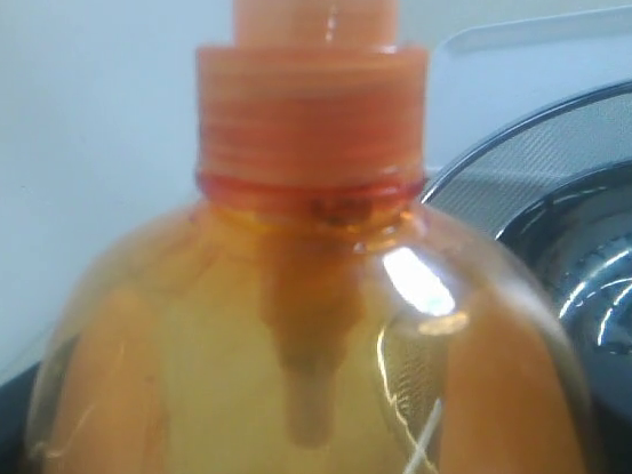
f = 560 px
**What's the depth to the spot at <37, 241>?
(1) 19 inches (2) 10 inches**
1

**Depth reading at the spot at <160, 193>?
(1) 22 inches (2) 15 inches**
1

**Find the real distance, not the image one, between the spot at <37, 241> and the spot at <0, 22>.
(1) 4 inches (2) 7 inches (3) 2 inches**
2

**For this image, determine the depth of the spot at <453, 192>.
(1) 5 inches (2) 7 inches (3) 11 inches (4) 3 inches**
3

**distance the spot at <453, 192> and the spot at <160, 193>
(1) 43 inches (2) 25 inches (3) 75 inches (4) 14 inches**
4

